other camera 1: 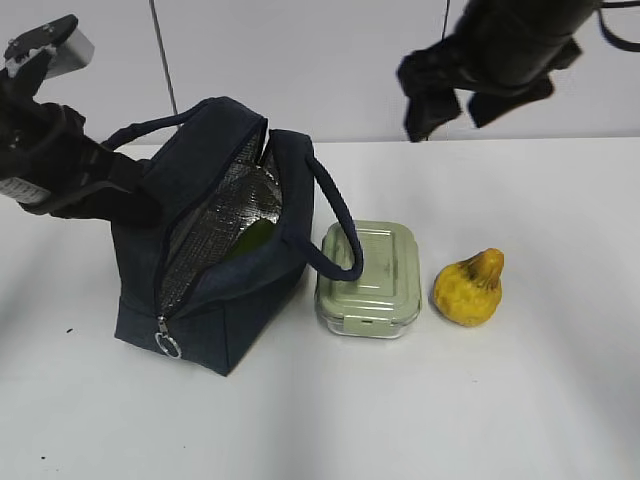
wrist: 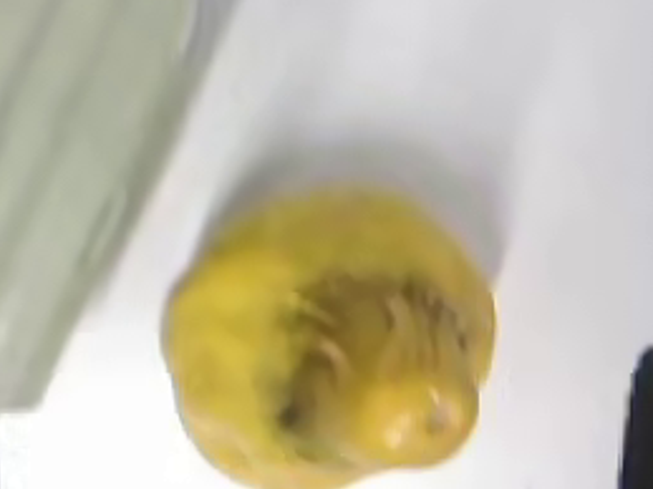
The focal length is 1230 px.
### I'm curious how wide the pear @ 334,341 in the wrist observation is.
roughly 7.7 cm

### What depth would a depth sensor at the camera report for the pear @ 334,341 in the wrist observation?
roughly 25.9 cm

